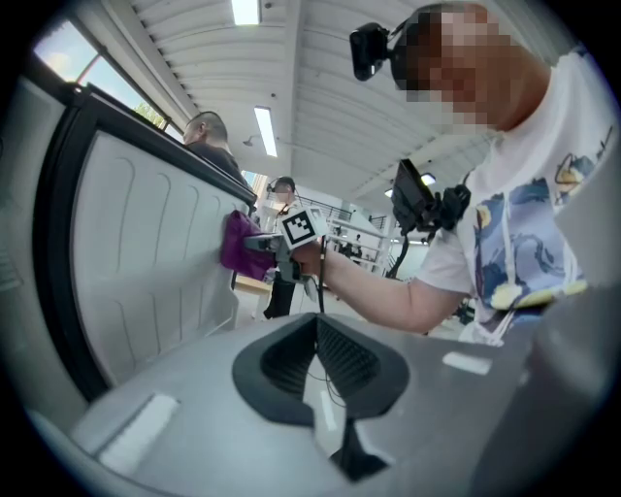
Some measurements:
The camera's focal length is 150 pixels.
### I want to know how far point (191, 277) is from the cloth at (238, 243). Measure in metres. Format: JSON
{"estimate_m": 0.13}

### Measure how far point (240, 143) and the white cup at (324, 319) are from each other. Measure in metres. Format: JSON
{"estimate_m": null}

